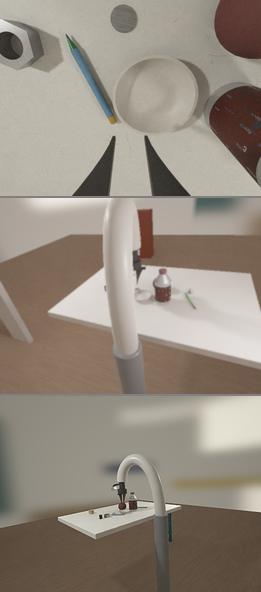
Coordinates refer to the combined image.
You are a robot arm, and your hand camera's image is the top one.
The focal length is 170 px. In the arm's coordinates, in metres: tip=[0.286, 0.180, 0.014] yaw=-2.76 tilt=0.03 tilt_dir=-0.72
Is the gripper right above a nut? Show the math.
Nut: pixel (28, 42)
Spot straight below the gripper: (130, 102)
Offset right in the image ≈ -0.091 m
Offset up in the image ≈ 0.066 m
Image right, in the arm's axes = (cos(yaw), sin(yaw)) = (cos(-2.76), sin(-2.76)) = (-0.928, -0.372)
Image up, in the arm's axes = (-sin(yaw), cos(yaw)) = (0.372, -0.928)
Move = offset right × image right + offset up × image up = -0.091 × (-0.928, -0.372) + 0.066 × (0.372, -0.928) = (0.109, -0.027) m
Target = tip + move = (0.286, 0.180) + (0.109, -0.027) = (0.395, 0.153) m
Distance to move = √(0.109² + (-0.027)²) = 0.112 m
Lined up (within 0.02 m)? 0.112 ≥ 0.02, so no
